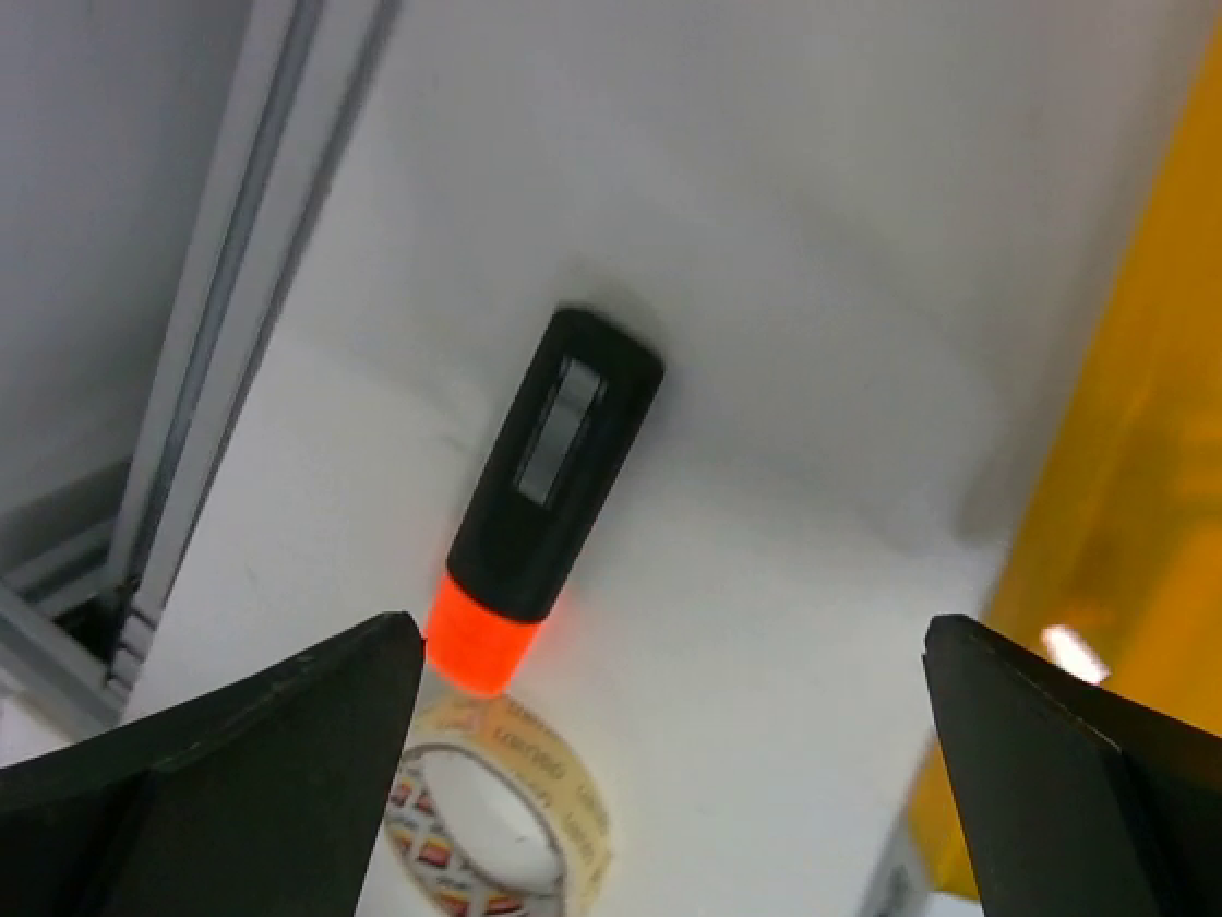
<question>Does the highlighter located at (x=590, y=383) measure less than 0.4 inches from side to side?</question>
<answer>no</answer>
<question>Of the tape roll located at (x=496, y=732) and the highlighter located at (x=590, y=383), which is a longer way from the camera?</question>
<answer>The more distant is the tape roll.</answer>
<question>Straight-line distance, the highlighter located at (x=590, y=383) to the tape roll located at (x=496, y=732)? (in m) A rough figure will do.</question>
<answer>Roughly 0.11 meters.</answer>
